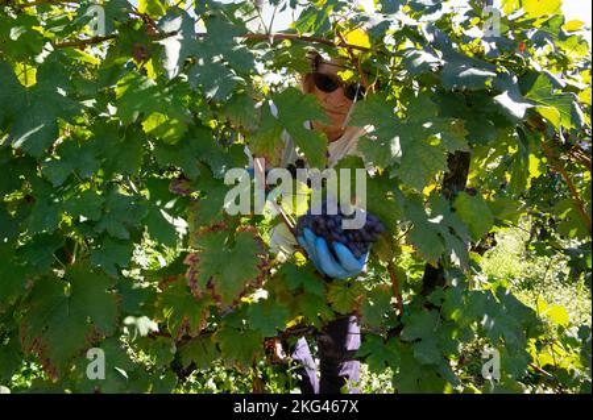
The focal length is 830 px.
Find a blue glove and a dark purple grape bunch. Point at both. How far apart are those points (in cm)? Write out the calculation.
Blue glove: pixel (328, 260), depth ≈ 157.1 cm
Dark purple grape bunch: pixel (339, 233), depth ≈ 154.3 cm
Gap across the image ≈ 5.4 cm
Depth gap = 157.1 − 154.3 = 2.8 cm
Total distance = √(gap across the image² + depth gap²) = √(5.4² + 2.8²) = 6.1 cm
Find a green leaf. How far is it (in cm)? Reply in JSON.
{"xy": [67, 316], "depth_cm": 155.8}
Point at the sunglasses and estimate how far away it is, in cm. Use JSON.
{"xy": [336, 83], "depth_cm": 200.7}
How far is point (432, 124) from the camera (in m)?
1.488
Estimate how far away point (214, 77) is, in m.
1.436
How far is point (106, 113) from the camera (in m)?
1.619
